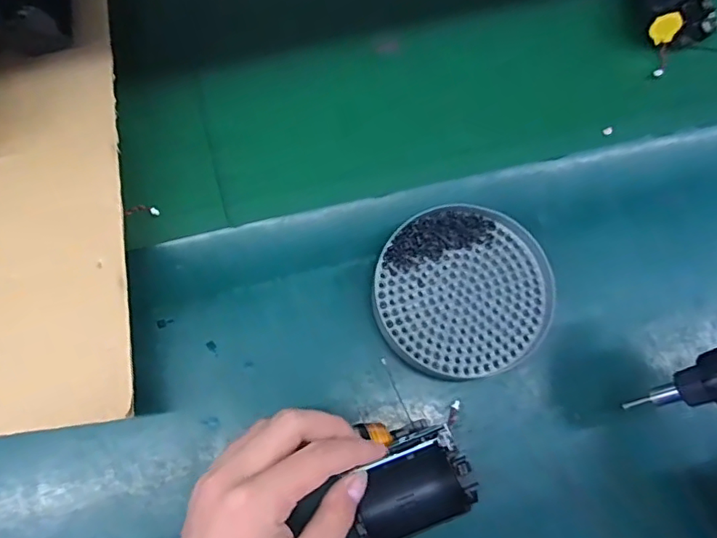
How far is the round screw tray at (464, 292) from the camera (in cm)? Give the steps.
Endpoints: (372, 292), (555, 292)
True span: about 12.2 cm
Apparent span = 555 - 372 = 183 px
Focal length: about 560 px
Depth = focal length * true span / apparent span = 560 * 12.2 / 183 = 37.3 cm
